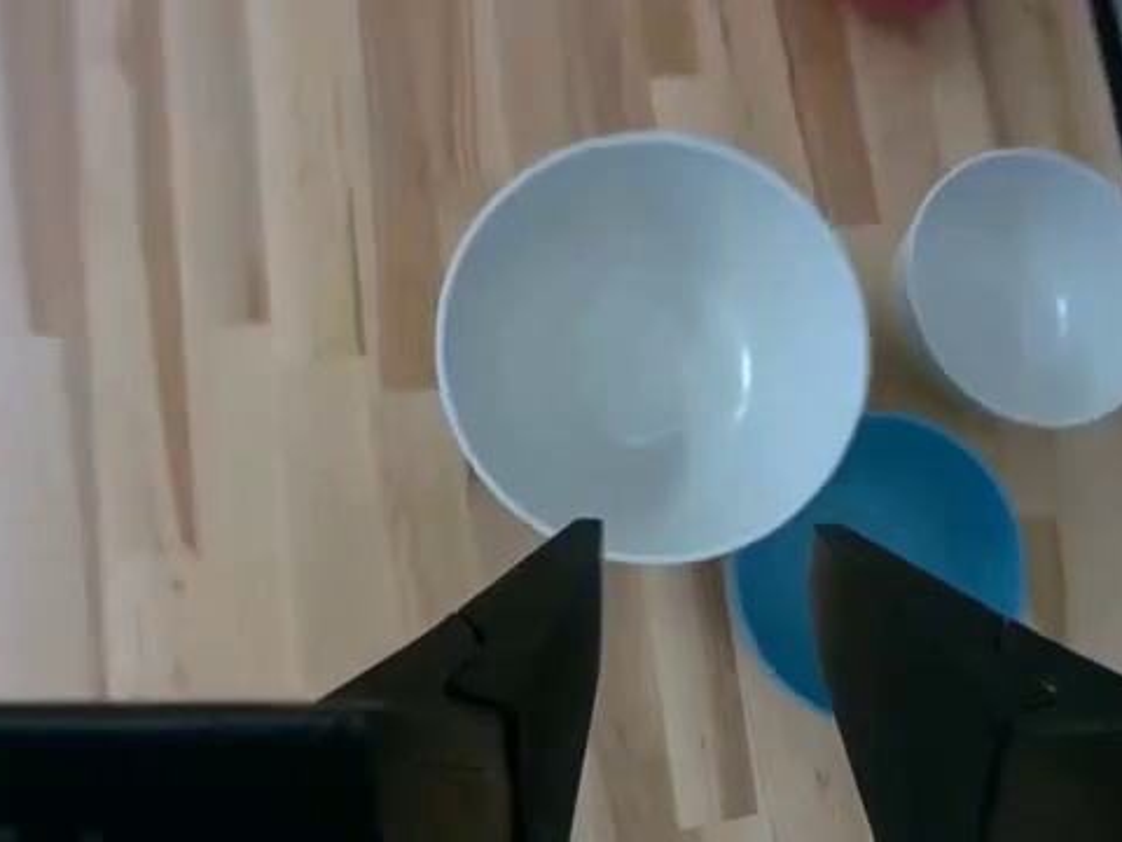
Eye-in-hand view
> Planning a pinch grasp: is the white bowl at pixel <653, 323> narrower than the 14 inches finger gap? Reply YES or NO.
YES.
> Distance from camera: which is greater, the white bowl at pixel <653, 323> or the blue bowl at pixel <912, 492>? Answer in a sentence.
Of the white bowl at pixel <653, 323> and the blue bowl at pixel <912, 492>, the camera is farther from the blue bowl.
